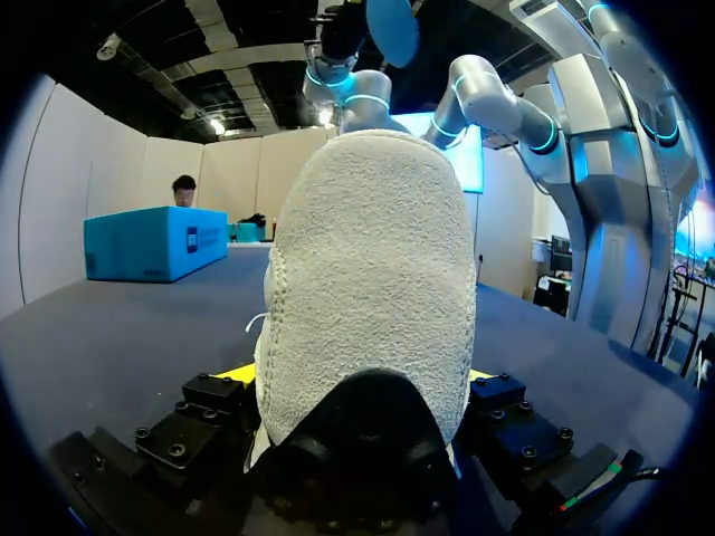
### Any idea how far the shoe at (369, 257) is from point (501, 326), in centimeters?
The estimated distance from point (501, 326) to the shoe at (369, 257) is 26.7 cm.

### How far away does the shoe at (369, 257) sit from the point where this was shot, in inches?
The camera sees the shoe at (369, 257) at a depth of 2.2 in.

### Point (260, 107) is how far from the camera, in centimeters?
In this image, the depth of point (260, 107) is roughly 389.7 cm.

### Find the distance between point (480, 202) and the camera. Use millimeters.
Point (480, 202) has a depth from the camera of 2215 mm.

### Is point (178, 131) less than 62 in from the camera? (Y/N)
N

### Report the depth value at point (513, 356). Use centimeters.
In camera coordinates, point (513, 356) has a depth of 17.5 cm.

